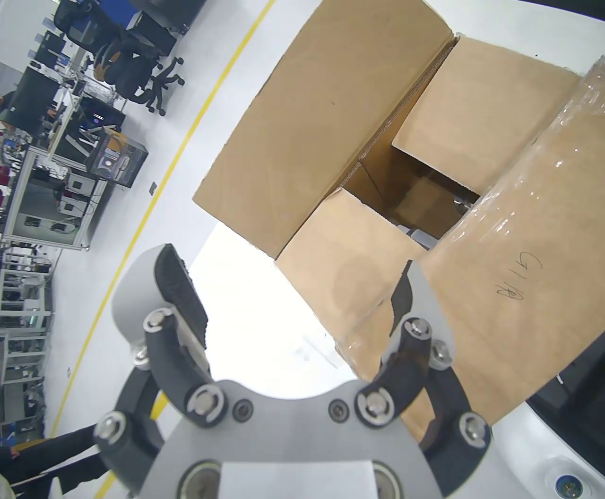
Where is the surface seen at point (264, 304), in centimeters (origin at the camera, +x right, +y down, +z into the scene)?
(-6.2, 11.1, 48.2)

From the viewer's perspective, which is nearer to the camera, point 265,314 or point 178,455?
point 178,455

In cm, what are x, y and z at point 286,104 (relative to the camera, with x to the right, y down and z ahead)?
(-0.8, -16.2, 24.4)

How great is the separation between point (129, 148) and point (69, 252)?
2.416 metres

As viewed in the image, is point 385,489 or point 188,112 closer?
point 385,489

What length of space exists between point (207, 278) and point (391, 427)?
586mm

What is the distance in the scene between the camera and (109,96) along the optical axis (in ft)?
10.236

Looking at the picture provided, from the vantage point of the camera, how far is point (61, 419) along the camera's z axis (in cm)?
270.4

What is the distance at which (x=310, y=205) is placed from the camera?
0.864ft

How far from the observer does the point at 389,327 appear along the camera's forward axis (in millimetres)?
193

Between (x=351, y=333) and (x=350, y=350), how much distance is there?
0.016 meters

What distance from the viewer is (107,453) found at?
5.6 centimetres

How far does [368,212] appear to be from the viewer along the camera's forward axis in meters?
0.224

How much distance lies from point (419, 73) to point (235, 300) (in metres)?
0.500

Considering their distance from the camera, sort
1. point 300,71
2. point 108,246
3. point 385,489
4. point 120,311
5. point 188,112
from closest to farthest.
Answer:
1. point 385,489
2. point 120,311
3. point 300,71
4. point 188,112
5. point 108,246

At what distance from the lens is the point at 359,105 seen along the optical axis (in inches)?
9.11

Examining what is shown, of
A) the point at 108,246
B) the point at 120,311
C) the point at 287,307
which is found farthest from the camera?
the point at 108,246

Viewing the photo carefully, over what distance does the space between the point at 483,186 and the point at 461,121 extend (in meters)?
0.069

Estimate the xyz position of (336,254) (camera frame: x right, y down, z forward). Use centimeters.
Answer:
(4.4, 0.3, 23.5)

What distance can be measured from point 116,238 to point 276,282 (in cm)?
274.0

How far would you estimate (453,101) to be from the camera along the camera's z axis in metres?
0.205

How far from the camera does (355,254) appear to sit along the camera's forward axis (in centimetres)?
22.3

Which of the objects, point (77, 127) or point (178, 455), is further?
point (77, 127)
